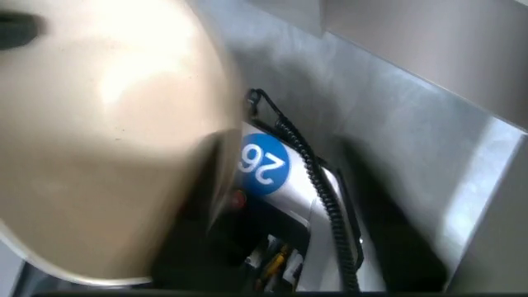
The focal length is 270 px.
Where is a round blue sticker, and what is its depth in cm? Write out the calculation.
Position in the image: (265, 159)
Opposite edges: (264, 134), (264, 195)
Span in pixels = 195 - 134 = 61 px
True span ~ 10.5 cm
Distance = focal length * true span / span in pixels = 270 * 10.5 / 61 = 46.5 cm
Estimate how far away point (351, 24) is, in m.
0.504
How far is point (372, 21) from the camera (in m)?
0.488
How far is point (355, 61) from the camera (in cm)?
59.3
